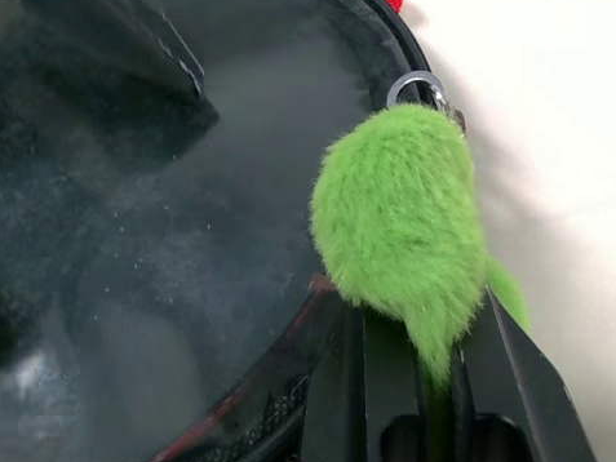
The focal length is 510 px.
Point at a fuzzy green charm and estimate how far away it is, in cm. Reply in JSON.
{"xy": [397, 222], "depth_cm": 6.9}
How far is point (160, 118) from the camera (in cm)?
13.0
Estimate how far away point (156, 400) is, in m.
0.093
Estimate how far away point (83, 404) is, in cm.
9.3
